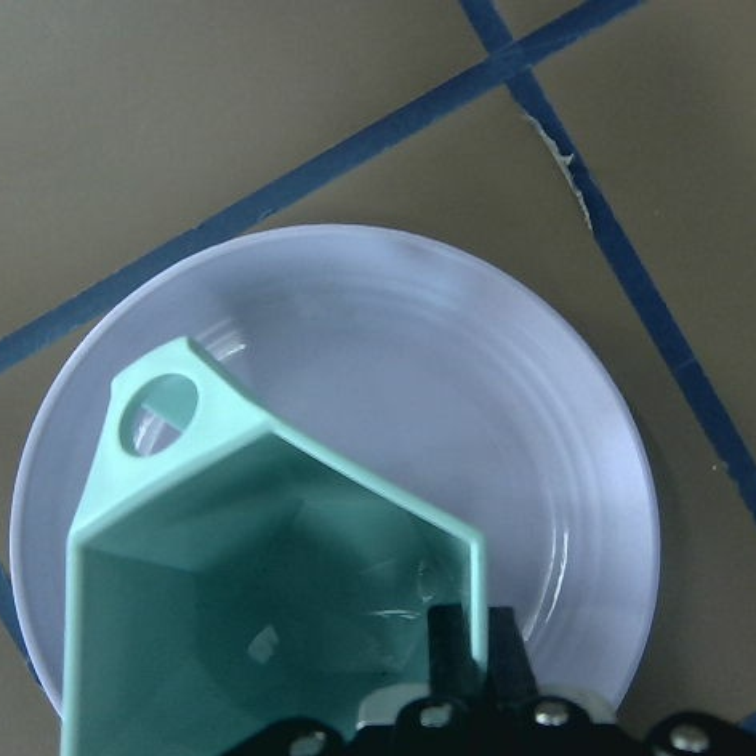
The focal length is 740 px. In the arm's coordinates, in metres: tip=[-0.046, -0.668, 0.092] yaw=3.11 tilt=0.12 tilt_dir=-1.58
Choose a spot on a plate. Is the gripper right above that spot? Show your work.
Plate: at (538, 417)
Where the gripper would land: (459, 586)
Error right in the image ≈ 0.028 m
Error up in the image ≈ 0.049 m
Image right, in the arm's axes = (cos(yaw), sin(yaw)) = (cos(3.11), sin(3.11)) = (-1.000, 0.032)
Image up, in the arm's axes = (-sin(yaw), cos(yaw)) = (-0.032, -1.000)
Move = error right * image right + error up * image up = 0.028 * (-1.000, 0.032) + 0.049 * (-0.032, -1.000) = (-0.030, -0.048) m
Target = tip + move = (-0.046, -0.668) + (-0.030, -0.048) = (-0.076, -0.716) m
Distance to move = sqrt((-0.030)^2 + (-0.048)^2) = 0.057 m
Lined up (within 0.02 m)? 0.057 >= 0.02, so no
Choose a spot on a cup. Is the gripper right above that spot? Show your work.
Cup: at (234, 562)
Where the gripper would land: (459, 586)
Error right in the image ≈ -0.065 m
Error up in the image ≈ 0.009 m
Image right, in the arm's axes = (cos(yaw), sin(yaw)) = (cos(3.11), sin(3.11)) = (-1.000, 0.032)
Image up, in the arm's axes = (-sin(yaw), cos(yaw)) = (-0.032, -1.000)
Move = error right * image right + error up * image up = -0.065 * (-1.000, 0.032) + 0.009 * (-0.032, -1.000) = (0.065, -0.011) m
Target = tip + move = (-0.046, -0.668) + (0.065, -0.011) = (0.019, -0.679) m
Distance to move = sqrt(0.065^2 + (-0.011)^2) = 0.066 m
Lined up (within 0.02 m)? 0.066 >= 0.02, so no
